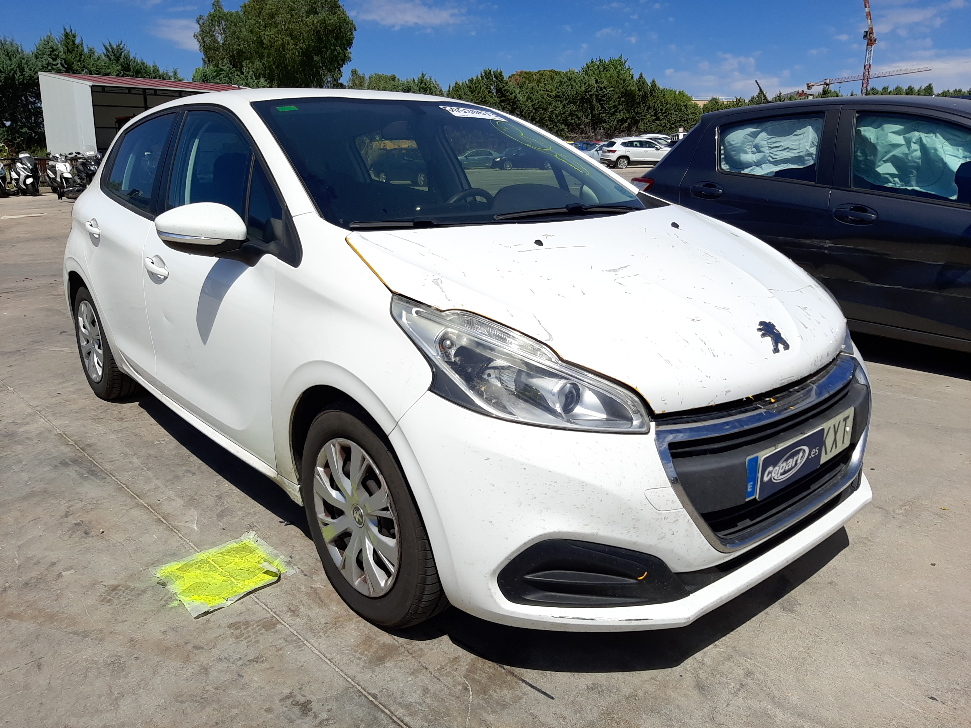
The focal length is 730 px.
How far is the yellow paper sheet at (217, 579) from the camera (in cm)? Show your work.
Opposite edges: (176, 598), (284, 555)
Physical span ≈ 34.9 cm
Span in the image = √((284 - 176)² + (598 - 555)²) = 116 px
Depth = focal length × physical span / span in the image = 730 × 34.9 / 116 = 219.6 cm
